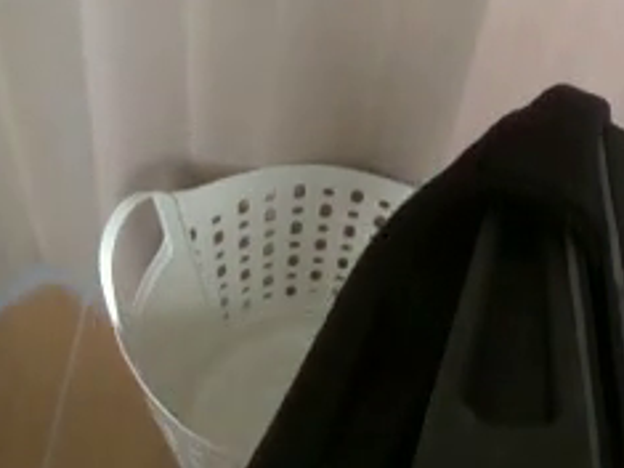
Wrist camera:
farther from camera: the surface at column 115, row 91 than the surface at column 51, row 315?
No.
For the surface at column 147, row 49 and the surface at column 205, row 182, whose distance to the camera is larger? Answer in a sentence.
That would be the surface at column 205, row 182.
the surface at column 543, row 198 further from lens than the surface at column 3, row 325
No.
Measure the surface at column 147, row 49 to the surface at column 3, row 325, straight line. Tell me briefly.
~21.1 in
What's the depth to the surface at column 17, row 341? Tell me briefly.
Around 49.1 in.
